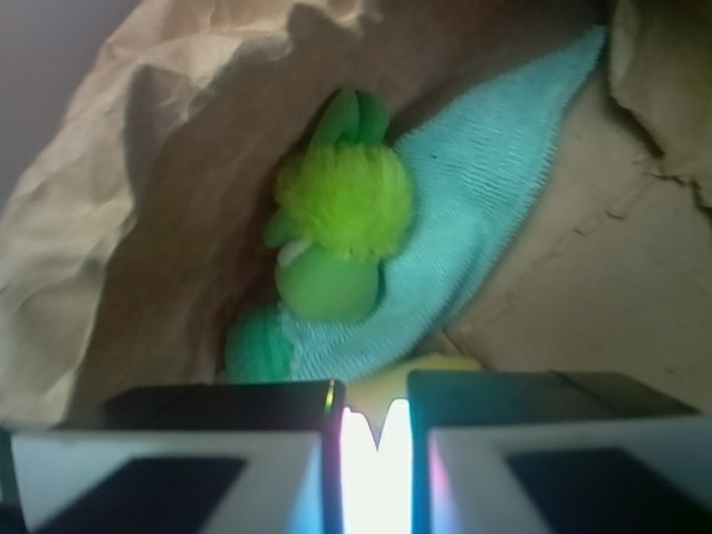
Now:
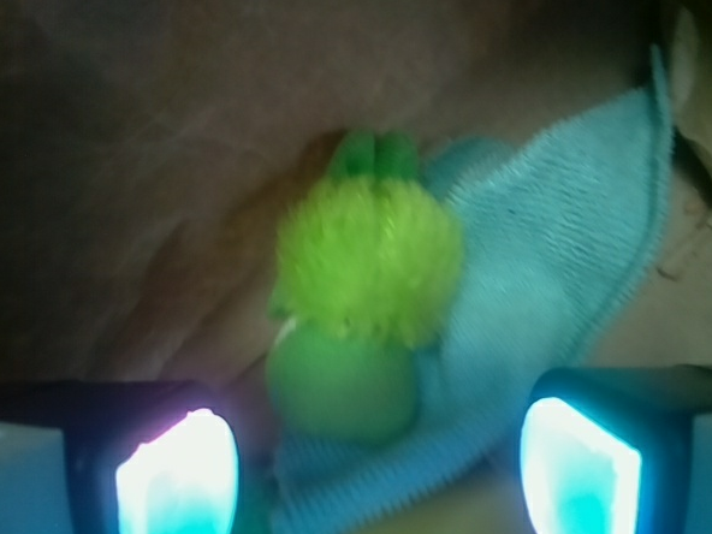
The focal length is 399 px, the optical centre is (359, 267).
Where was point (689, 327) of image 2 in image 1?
[634, 257]
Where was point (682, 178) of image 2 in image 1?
[630, 134]
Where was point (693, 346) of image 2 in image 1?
[638, 272]
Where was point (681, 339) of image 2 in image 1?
[627, 267]
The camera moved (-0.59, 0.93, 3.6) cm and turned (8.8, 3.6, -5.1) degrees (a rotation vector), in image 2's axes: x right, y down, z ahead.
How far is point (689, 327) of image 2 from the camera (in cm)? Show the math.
In image 1: (634, 257)
Lens distortion: too large to triangulate
Depth by eye: about 11.0 cm
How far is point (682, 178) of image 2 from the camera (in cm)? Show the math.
In image 1: (630, 134)
Lens distortion: too large to triangulate
Depth by eye: about 11.4 cm
